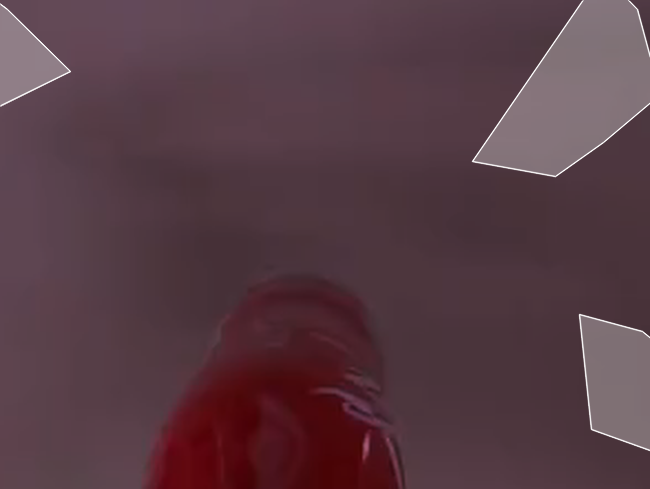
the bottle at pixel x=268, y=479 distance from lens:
5 inches
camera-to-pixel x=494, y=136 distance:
22 inches
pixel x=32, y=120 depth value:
30 inches
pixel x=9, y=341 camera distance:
35 inches
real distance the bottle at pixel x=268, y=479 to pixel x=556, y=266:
18 inches
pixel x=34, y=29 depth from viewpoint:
29 inches
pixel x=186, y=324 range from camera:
30 inches
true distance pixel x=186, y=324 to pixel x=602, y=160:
15 inches
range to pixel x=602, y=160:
21 inches
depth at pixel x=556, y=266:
23 inches
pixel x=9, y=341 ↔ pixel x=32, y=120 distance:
10 inches
